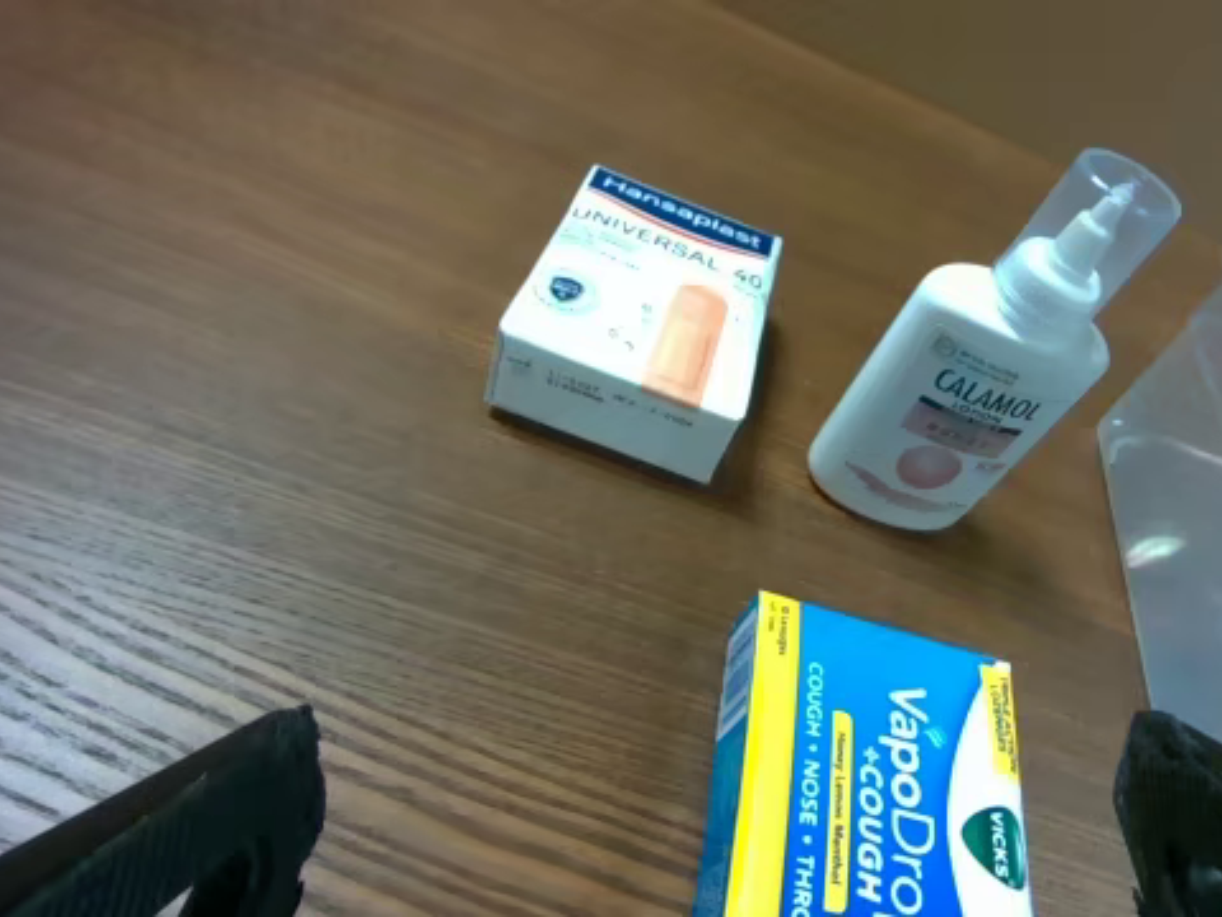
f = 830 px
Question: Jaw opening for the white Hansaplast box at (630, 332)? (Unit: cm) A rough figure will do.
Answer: about 8 cm

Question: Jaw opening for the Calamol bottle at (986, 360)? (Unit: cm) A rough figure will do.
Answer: about 6 cm

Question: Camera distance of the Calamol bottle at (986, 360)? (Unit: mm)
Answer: about 239 mm

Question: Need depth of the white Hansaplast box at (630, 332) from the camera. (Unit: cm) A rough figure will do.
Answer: about 26 cm

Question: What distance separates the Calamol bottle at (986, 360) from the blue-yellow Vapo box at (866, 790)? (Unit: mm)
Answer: about 123 mm

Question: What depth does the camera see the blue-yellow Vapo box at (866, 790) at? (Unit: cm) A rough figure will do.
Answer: about 20 cm

